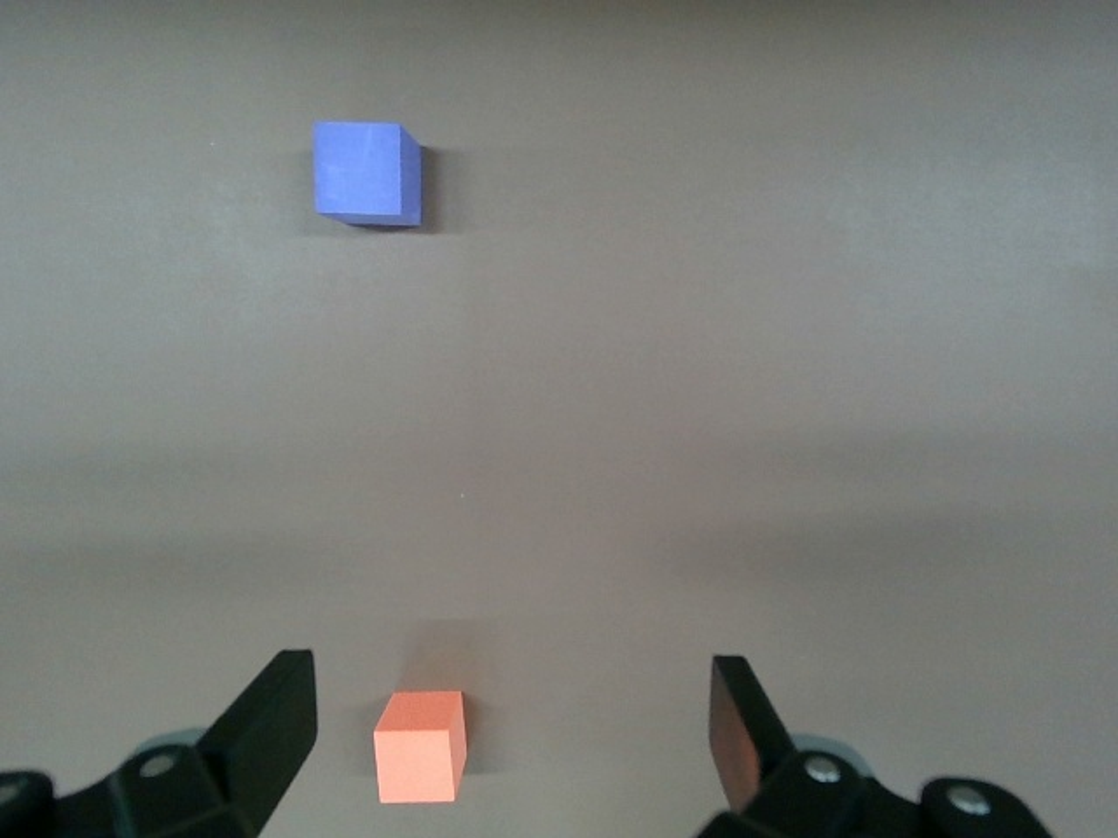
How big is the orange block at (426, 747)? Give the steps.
True size: about 7.6 cm
Opposite edges: (374, 747), (465, 747)
Apparent size = 465 - 374 = 91 px
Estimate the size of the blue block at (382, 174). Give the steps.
True size: about 7.2 cm
Opposite edges: (315, 174), (420, 174)
Apparent size = 420 - 315 = 105 px
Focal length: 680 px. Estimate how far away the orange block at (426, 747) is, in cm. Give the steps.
Depth = focal length * true size / apparent size = 680 * 7.6 / 91 = 56.8 cm
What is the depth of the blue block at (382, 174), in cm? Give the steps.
Depth = focal length * true size / apparent size = 680 * 7.2 / 105 = 46.6 cm
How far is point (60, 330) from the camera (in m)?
0.538
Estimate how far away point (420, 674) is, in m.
0.583
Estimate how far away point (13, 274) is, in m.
0.531
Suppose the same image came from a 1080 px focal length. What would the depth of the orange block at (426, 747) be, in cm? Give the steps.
Depth = focal length * true size / apparent size = 1080 * 7.6 / 91 = 90.2 cm
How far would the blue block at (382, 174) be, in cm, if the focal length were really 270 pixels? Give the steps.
Depth = focal length * true size / apparent size = 270 * 7.2 / 105 = 18.5 cm
